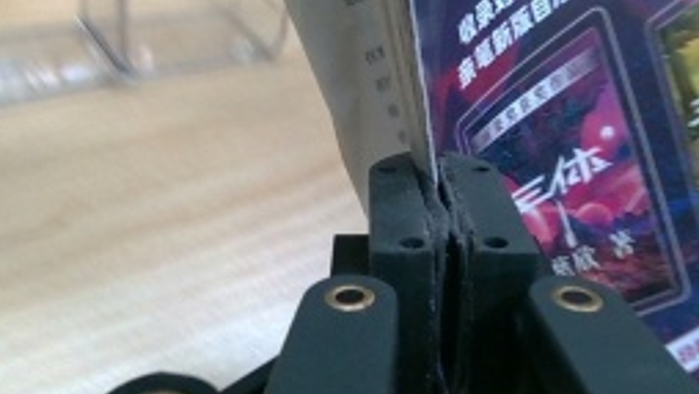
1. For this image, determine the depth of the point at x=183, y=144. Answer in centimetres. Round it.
24 centimetres
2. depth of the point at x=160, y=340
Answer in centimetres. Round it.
18 centimetres
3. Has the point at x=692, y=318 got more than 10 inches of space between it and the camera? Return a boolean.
false
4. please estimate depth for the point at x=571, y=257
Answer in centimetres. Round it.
15 centimetres
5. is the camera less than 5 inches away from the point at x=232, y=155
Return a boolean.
false
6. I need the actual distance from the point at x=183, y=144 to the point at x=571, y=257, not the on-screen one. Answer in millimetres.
155 millimetres
